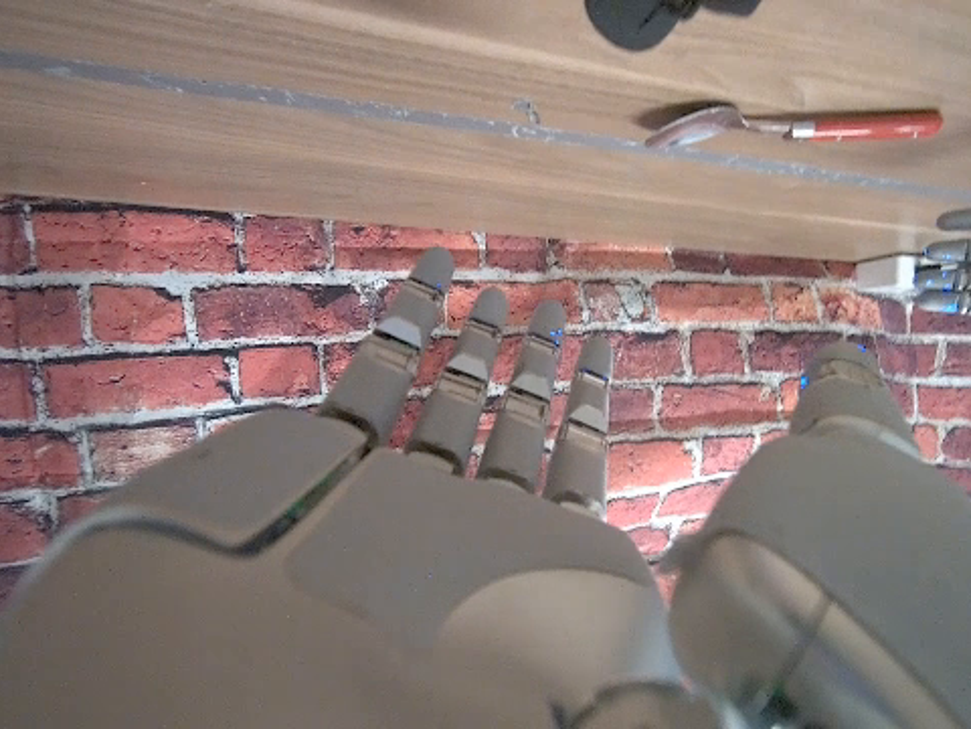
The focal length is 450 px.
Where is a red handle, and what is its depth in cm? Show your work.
Pixel: (883, 124)
Opposite edges: (793, 128), (941, 123)
Apparent span = √((941 - 793)² + (128 - 123)²) = 148 px
Real span ≈ 9.5 cm
Distance = focal length · real span / apparent span = 450 · 9.5 / 148 = 28.9 cm
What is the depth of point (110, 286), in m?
0.473
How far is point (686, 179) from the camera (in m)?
0.401
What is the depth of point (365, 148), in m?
0.342
